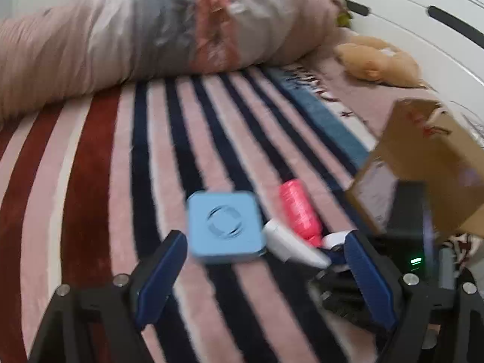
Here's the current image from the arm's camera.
Comparing how far the white case and the plush toy are from the camera, the nearer is the white case.
Of the pink bottle and the cardboard box located at (432, 171), the one with the larger depth is the pink bottle.
The segment joining the plush toy located at (379, 64) and the pink bottle located at (299, 214) has a length of 470 mm.
Width-wise, the blue box located at (226, 225) comes in at 82 mm.
The distance from the camera to the rolled duvet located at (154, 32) is 380 mm.
